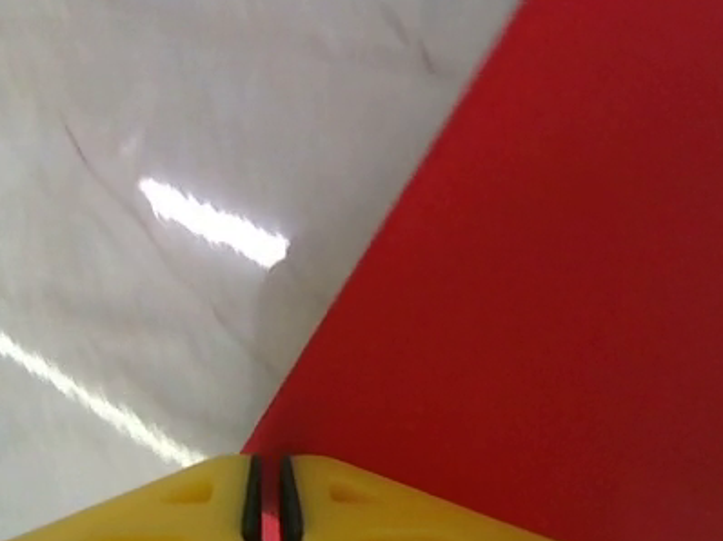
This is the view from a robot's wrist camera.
[request] How far does the red paper @ (631, 220) sit to either side of the jaws?
[reply] Probably 0.033 metres to the right.
[request] image from the wrist: is it up or down to get on the red paper @ (631, 220)
[reply] Move the hand up.
